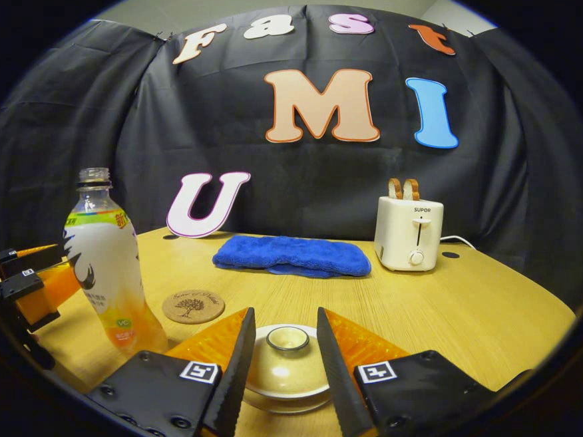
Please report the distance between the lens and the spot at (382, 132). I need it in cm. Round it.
58 centimeters
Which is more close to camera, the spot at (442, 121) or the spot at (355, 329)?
The spot at (355, 329)
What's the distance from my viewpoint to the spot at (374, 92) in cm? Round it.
56 centimeters
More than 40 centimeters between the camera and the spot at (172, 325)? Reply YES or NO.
NO
